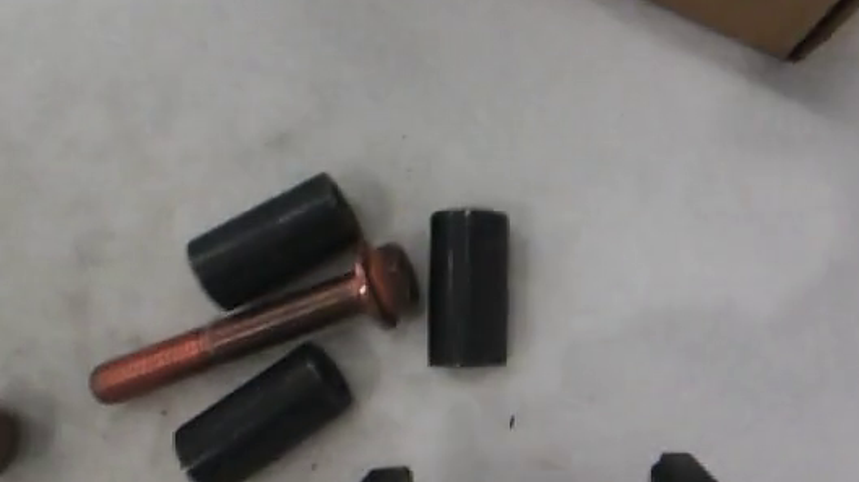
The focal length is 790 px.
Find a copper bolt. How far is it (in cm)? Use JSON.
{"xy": [380, 289], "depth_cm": 14.4}
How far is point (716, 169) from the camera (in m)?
0.165
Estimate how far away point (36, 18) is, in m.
0.167
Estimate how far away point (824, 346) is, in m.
0.164
